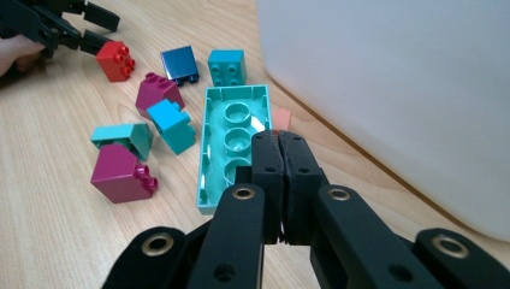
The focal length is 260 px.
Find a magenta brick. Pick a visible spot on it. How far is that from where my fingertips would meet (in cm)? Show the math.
Where the fingertips would meet: at (275, 159), depth ≈ 11.2 cm
Magenta brick: at (123, 180), depth ≈ 17.1 cm
Forward = object depth − fingertip depth = 17.1 − 11.2 = 5.9 cm
Right of the fingertips ≈ -9.5 cm
Down from the fingertips ≈ 1.7 cm
Straight-line distance = √(forward² + right² + down²) = √(5.9² + (-9.5)² + 1.7²) = 11.3 cm
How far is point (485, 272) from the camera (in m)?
0.048
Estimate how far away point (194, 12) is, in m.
0.382
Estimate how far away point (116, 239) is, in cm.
17.5
